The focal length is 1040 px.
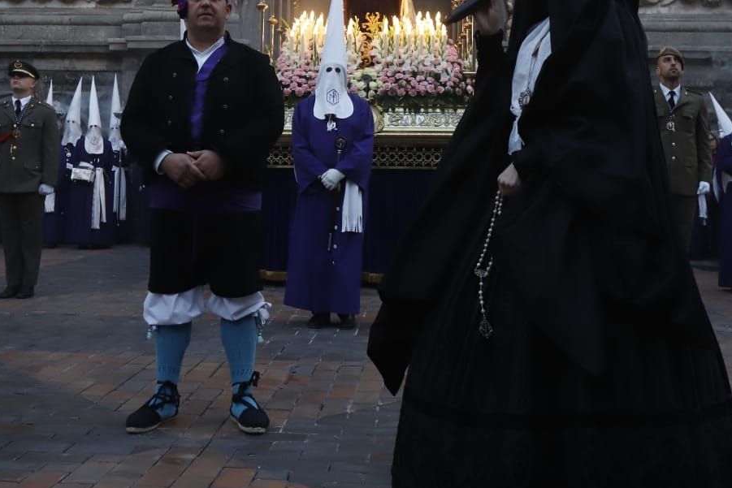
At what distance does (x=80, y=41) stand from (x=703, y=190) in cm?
992

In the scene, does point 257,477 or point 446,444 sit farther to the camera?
point 257,477

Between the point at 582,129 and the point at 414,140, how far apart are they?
6742mm

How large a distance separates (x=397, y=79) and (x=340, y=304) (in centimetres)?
304

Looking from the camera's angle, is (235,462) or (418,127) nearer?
(235,462)

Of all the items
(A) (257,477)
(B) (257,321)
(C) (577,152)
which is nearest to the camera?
(C) (577,152)

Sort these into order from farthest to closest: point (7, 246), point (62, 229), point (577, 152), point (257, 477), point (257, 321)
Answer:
point (62, 229) > point (7, 246) > point (257, 321) > point (257, 477) > point (577, 152)

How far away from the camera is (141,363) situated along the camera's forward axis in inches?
246

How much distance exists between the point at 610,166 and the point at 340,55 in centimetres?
556

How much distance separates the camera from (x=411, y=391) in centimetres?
323

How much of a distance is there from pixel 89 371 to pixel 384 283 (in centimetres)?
312

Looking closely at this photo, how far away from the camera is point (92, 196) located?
48.6 feet

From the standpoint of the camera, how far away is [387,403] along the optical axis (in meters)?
5.26

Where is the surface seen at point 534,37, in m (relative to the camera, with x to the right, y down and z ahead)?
(0.56, -0.68, 3.42)

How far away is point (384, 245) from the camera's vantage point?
965 centimetres

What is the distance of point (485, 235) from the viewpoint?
327cm

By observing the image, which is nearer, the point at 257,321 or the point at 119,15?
the point at 257,321

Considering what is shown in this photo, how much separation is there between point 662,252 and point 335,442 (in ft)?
6.50

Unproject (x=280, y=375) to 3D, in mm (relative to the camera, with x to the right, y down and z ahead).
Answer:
(-488, 749, 5970)

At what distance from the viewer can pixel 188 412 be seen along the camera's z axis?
5.00 m

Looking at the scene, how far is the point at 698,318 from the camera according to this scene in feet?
9.79

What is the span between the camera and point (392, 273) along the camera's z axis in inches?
133

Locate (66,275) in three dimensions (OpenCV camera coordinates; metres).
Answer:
(-3.28, 0.34, 11.31)
